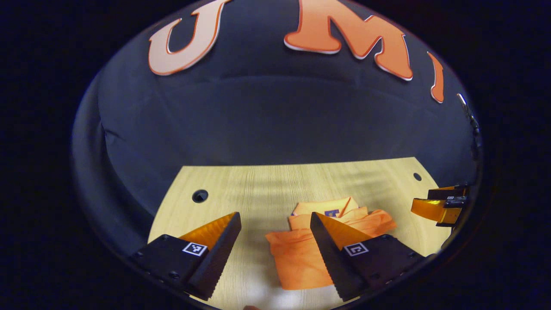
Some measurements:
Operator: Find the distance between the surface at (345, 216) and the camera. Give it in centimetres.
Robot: 31 centimetres
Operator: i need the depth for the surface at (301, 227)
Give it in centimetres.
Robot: 30 centimetres
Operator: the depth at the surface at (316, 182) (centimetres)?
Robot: 42 centimetres
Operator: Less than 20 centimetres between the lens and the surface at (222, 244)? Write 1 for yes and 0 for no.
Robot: 1
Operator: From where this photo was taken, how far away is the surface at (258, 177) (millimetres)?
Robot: 444 millimetres
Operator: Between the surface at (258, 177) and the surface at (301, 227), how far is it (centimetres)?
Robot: 23 centimetres
